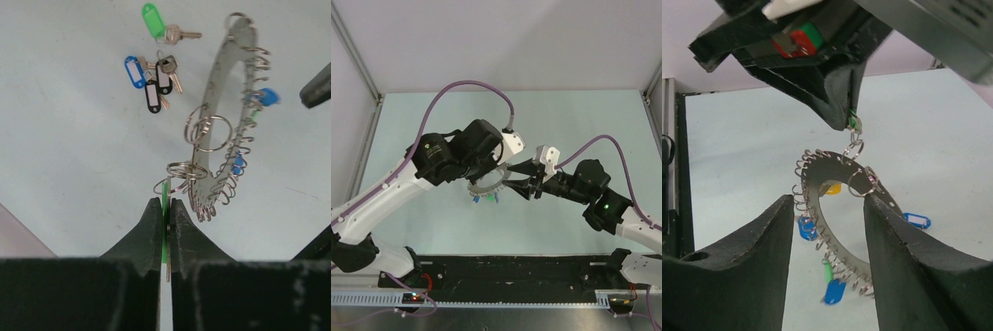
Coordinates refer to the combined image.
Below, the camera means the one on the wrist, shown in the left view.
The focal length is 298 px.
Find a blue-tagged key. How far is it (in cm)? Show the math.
Pixel: (134, 70)
Opposite edges: (129, 56), (142, 88)
Apparent span = √((142 − 129)² + (88 − 56)²) = 35 px
Actual span ≈ 4.8 cm
Distance from the camera = focal length × actual span ÷ apparent span = 298 × 4.8 ÷ 35 = 40.9 cm
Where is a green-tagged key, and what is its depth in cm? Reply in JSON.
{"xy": [154, 20], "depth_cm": 40.7}
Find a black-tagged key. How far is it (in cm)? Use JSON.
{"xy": [152, 97], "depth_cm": 43.6}
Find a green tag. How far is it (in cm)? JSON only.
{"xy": [164, 226], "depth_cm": 10.6}
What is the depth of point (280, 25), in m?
0.351
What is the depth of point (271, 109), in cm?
38.0
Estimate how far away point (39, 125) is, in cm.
54.5
